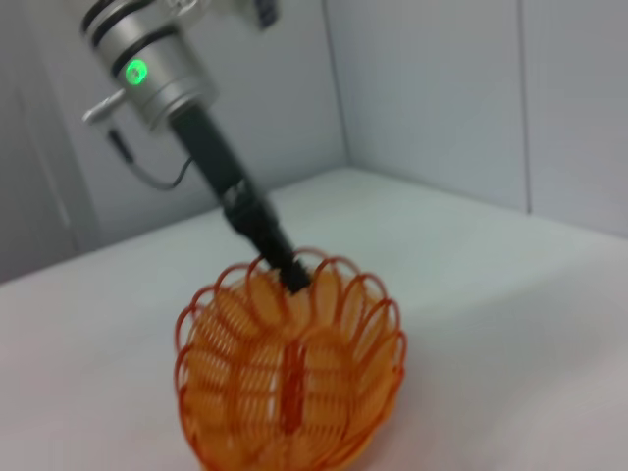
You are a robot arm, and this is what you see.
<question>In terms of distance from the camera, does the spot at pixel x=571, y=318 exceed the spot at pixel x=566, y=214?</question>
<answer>no</answer>
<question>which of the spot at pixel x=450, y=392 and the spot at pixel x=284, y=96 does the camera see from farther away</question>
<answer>the spot at pixel x=284, y=96</answer>
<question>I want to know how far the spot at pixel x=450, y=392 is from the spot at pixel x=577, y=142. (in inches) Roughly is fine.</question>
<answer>11 inches</answer>
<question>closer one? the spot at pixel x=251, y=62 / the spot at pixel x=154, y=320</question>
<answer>the spot at pixel x=154, y=320</answer>
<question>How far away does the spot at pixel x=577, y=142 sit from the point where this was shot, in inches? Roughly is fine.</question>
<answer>21 inches</answer>
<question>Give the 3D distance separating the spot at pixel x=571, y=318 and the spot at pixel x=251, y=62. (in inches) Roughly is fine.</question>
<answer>23 inches</answer>
